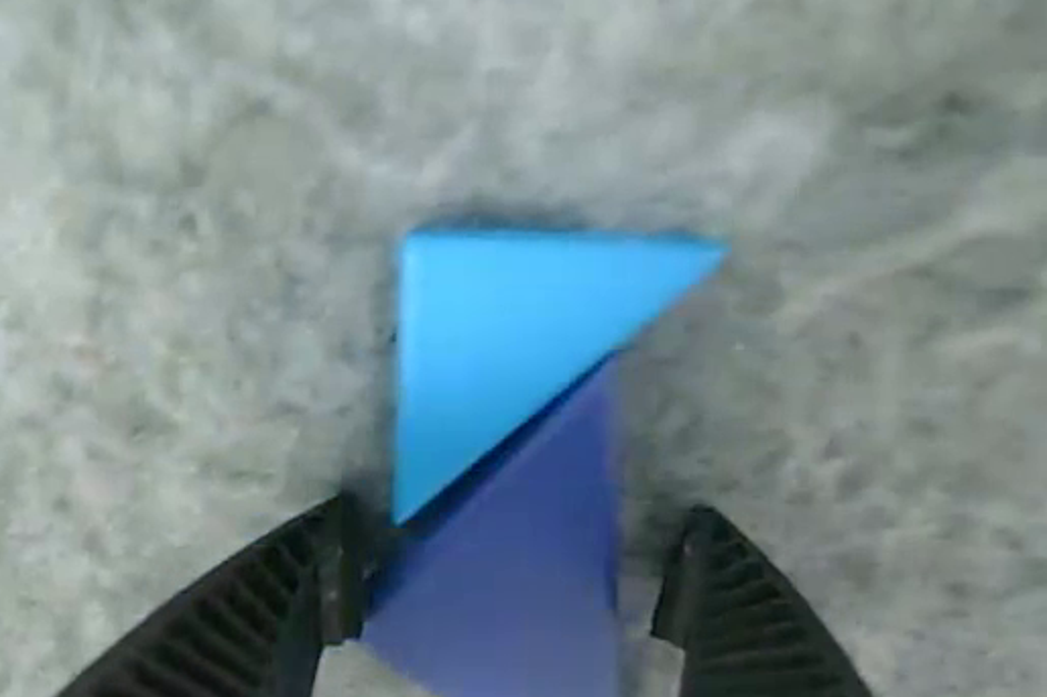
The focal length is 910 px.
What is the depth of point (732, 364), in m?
0.111
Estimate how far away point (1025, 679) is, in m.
0.132
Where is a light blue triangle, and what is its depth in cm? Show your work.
Pixel: (509, 332)
Opposite edges: (434, 230), (562, 388)
Span in pixels = √((562 - 434)² + (388 - 230)²) = 203 px
True span ≈ 2.3 cm
Distance = focal length · true span / span in pixels = 910 · 2.3 / 203 = 10.3 cm
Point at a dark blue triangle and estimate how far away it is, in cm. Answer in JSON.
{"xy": [519, 608], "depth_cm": 11.6}
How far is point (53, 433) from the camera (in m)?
0.114
